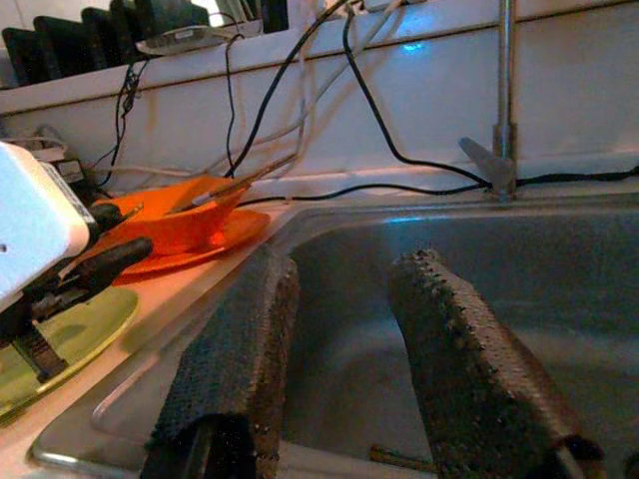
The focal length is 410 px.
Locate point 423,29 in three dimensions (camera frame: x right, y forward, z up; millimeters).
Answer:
(128, 472, 245)

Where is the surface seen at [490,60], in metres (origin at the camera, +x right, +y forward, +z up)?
(0.206, 0.467, 0.206)

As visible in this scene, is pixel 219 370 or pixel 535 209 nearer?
pixel 219 370

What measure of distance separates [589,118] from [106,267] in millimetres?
533

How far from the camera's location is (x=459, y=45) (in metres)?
0.473

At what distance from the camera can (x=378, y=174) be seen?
0.570 m

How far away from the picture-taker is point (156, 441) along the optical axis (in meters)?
0.058

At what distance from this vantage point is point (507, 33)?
0.417m

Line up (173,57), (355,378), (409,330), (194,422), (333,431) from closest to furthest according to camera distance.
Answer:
(194,422), (409,330), (333,431), (355,378), (173,57)

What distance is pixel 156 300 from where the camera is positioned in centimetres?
36.0

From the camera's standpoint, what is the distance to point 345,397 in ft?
1.456

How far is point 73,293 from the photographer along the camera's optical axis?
0.249 m

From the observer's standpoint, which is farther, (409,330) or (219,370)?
(409,330)

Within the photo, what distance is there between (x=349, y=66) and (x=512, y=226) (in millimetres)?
289

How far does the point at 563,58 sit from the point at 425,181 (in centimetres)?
20.7

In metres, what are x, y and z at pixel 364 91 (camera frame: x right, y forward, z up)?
(0.056, 0.462, 0.166)

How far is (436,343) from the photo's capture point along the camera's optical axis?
7.4cm

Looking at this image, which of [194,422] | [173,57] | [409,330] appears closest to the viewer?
[194,422]

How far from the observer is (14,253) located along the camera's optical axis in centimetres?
14.1

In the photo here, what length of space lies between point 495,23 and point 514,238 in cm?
24.3

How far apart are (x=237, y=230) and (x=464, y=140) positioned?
286mm

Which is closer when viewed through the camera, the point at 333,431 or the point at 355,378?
the point at 333,431

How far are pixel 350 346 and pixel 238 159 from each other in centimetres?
29.9
